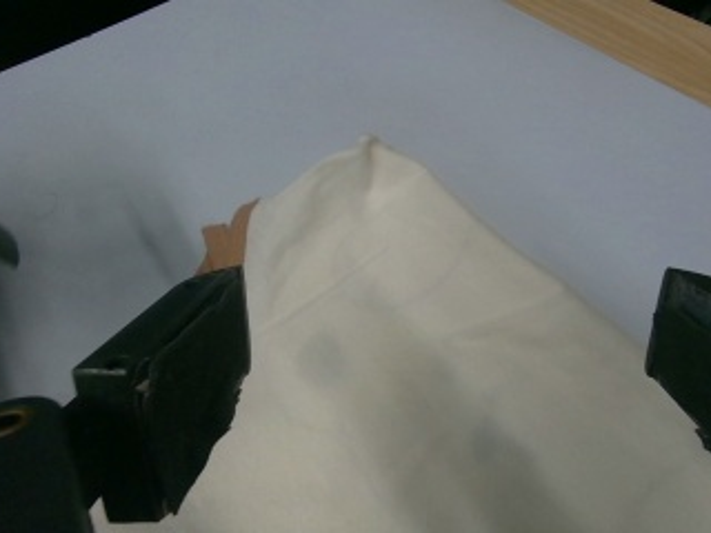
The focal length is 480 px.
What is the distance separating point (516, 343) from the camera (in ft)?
0.621

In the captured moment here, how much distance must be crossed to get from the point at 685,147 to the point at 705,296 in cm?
20.0

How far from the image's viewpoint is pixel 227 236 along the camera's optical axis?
0.777ft

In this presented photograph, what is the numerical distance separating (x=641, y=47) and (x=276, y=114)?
0.807 feet

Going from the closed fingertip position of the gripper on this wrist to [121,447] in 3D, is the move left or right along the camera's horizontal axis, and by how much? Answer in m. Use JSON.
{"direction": "left", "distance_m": 0.049}

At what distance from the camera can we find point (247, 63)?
0.337m

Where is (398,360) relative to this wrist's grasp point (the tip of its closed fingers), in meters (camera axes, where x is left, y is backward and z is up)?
(0.001, -0.084, -0.032)

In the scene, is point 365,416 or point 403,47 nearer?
point 365,416

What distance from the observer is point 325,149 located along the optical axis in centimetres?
27.4

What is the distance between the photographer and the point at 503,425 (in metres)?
0.173

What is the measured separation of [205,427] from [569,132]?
240mm

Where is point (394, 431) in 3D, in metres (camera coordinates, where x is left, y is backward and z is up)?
(-0.015, -0.180, -0.062)

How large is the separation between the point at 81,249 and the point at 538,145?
9.69 inches

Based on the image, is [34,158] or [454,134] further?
[34,158]

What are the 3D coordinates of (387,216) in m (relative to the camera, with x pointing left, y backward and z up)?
(-0.016, -0.239, 0.025)

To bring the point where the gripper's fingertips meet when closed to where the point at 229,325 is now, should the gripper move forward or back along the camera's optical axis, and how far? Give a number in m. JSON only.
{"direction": "back", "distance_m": 0.025}

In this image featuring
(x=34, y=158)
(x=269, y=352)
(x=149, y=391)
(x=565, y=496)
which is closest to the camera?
(x=149, y=391)

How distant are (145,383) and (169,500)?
1.7 cm

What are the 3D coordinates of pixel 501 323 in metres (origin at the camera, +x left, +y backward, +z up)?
(-0.060, -0.195, -0.023)

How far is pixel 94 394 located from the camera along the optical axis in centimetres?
6.3

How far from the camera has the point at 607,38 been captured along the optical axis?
0.318 m

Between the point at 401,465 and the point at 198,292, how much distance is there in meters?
0.119

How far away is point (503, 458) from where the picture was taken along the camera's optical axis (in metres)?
0.167

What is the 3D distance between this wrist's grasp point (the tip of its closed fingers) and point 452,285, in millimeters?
101

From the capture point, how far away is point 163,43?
371 mm

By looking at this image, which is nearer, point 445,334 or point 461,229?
point 445,334

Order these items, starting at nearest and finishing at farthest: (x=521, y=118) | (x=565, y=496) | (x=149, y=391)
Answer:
(x=149, y=391) → (x=565, y=496) → (x=521, y=118)
